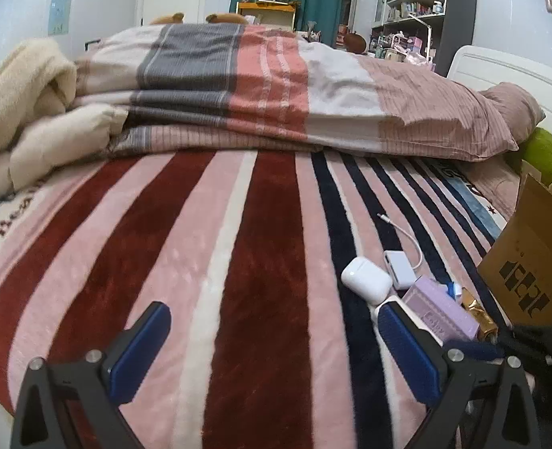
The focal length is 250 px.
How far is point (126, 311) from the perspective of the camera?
17.4cm

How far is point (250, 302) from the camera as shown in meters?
0.20

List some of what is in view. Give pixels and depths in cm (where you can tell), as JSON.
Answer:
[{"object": "earbud case", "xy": [366, 281], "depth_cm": 22.5}, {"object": "cream blanket", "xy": [24, 112]}, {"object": "folded striped quilt", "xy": [276, 92], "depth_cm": 43.9}]

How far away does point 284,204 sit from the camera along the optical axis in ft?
1.09

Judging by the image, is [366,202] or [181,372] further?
[366,202]

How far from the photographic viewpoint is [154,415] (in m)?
0.12

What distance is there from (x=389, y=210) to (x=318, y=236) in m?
0.15

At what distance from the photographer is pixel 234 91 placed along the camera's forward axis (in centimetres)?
42.2

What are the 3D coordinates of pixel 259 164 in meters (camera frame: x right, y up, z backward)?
(-0.029, 0.105, -0.419)

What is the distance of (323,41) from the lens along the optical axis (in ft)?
6.89

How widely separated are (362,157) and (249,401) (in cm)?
53.3

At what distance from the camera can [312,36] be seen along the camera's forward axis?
6.629ft

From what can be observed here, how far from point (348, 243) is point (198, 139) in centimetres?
32.4

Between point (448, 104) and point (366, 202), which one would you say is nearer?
point (366, 202)

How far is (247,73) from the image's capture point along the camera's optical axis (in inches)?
16.41

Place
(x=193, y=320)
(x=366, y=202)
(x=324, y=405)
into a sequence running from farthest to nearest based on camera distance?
(x=366, y=202) > (x=193, y=320) > (x=324, y=405)

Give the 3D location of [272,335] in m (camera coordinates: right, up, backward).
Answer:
(-0.002, -0.088, -0.182)

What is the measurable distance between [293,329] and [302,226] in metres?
0.14
